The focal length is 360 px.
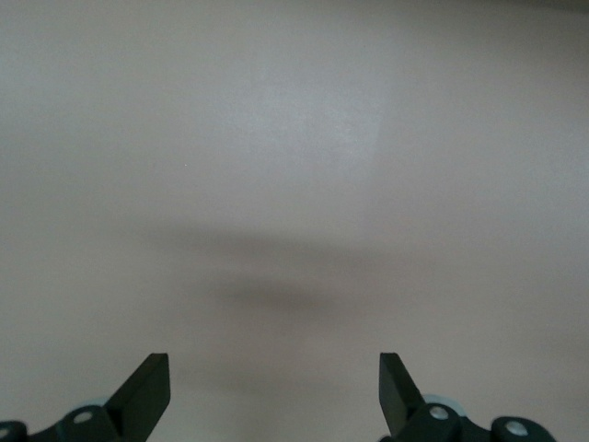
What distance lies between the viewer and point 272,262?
1.800 ft

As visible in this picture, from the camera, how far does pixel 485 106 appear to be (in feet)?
1.703

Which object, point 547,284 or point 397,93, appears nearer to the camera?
point 397,93

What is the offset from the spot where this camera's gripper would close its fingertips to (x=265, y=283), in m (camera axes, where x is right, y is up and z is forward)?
(-0.039, -0.028, 0.389)

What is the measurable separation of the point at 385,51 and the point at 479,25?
13.9 centimetres

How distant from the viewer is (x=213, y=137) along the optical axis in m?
0.521

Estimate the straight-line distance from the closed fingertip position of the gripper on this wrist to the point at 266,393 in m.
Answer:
0.468

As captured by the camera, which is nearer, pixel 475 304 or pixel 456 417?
pixel 456 417

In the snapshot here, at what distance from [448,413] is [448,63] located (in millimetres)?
528

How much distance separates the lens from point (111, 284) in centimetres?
54.9

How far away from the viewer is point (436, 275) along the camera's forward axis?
21.86 inches

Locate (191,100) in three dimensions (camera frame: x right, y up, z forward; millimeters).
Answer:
(-152, 179, 512)

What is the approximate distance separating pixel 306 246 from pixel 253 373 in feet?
0.739

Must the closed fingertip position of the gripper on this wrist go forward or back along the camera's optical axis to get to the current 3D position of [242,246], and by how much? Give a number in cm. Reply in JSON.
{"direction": "forward", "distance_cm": 38.0}

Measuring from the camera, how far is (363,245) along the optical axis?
0.547 meters

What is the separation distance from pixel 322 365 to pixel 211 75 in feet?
1.552

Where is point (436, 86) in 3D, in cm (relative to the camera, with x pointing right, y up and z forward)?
(20.2, 20.1, 51.4)

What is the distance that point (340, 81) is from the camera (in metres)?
0.511

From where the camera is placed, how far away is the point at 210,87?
0.510m

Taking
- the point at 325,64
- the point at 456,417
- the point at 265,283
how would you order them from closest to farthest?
the point at 456,417
the point at 325,64
the point at 265,283

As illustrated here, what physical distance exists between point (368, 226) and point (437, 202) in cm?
11.0

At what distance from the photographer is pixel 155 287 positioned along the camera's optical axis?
1.809 ft

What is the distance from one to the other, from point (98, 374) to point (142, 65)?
0.482 metres

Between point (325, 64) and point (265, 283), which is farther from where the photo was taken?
point (265, 283)

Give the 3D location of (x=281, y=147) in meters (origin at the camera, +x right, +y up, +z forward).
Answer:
(-0.024, 0.113, 0.524)

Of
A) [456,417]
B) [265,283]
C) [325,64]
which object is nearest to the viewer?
[456,417]

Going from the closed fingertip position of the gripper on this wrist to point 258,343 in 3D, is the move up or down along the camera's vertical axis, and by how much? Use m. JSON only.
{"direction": "down", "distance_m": 0.125}
